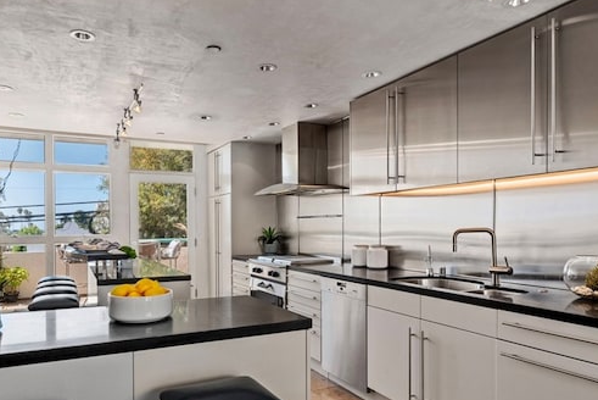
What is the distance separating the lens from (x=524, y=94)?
238 centimetres

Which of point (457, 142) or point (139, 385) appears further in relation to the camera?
point (457, 142)

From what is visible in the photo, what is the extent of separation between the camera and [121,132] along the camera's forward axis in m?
4.45

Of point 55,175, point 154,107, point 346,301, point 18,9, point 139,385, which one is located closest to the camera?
point 139,385

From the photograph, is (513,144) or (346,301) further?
(346,301)

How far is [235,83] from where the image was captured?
326 cm

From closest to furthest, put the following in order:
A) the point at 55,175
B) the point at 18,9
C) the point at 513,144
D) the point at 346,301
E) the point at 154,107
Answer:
the point at 18,9, the point at 513,144, the point at 346,301, the point at 154,107, the point at 55,175

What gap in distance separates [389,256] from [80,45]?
9.60 ft

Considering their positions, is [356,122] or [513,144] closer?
[513,144]

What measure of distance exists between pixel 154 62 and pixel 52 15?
29.1 inches

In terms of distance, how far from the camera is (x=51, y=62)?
2.77 metres

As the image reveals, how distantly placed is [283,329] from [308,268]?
2.07 metres

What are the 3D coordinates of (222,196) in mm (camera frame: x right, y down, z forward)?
(-1105, -41, 5847)

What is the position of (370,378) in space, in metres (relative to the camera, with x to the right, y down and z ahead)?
(0.52, 1.31, 3.01)

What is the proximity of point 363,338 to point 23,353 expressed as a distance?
2.32 meters

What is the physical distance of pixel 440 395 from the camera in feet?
8.11

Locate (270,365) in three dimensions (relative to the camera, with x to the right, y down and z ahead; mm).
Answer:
(-122, 709, 1744)

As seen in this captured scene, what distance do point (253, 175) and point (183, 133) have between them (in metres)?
1.11

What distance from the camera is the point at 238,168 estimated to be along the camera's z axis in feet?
18.5

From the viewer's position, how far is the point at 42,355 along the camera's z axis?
4.35 feet

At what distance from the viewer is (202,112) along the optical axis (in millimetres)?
4184

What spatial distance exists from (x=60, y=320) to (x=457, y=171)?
2.43 metres

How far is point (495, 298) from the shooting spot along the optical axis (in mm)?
2233
